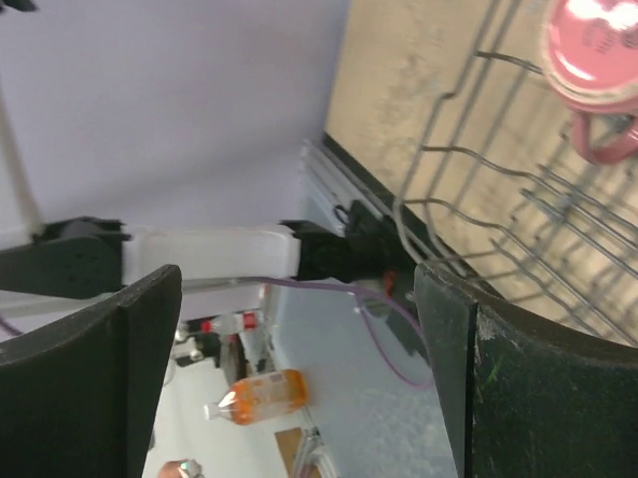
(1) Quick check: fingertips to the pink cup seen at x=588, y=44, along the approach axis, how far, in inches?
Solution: Moving straight along its axis, the tool tip reaches the level of the pink cup seen at x=588, y=44 after 4.7 inches.
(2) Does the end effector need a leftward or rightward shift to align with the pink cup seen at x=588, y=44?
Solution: The pink cup seen at x=588, y=44 is positioned to the gripper's right.
